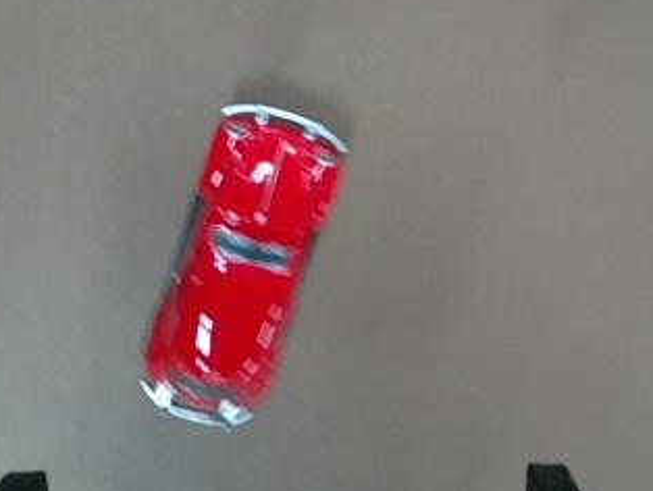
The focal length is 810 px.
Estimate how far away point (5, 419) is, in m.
0.295
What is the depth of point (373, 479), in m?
0.316
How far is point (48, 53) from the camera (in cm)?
26.7
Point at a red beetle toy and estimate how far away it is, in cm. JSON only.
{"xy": [269, 179], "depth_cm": 26.3}
